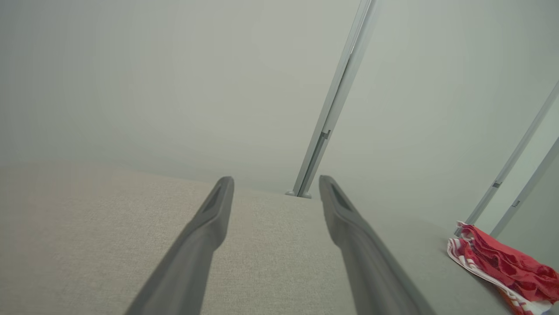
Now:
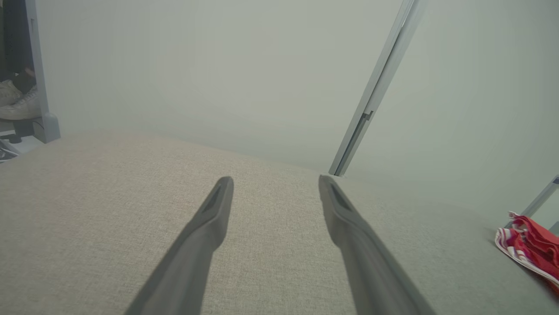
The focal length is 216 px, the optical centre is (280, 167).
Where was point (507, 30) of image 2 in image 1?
[442, 55]
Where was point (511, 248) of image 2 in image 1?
[462, 257]
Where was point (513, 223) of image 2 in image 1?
[462, 232]
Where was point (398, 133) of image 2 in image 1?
[354, 150]
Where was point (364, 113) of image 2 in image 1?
[322, 132]
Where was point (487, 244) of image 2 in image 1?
[441, 255]
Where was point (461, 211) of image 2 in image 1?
[416, 222]
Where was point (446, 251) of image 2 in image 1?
[403, 269]
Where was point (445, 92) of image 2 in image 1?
[393, 111]
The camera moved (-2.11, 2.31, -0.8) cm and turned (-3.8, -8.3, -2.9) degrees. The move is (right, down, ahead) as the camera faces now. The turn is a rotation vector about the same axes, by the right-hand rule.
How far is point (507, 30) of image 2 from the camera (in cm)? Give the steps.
Match in image 1: (442, 55)
Lens distortion: too large to triangulate
Depth: about 62.1 cm
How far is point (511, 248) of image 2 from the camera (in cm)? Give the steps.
Match in image 1: (462, 257)
Lens distortion: too large to triangulate
Depth: about 38.9 cm
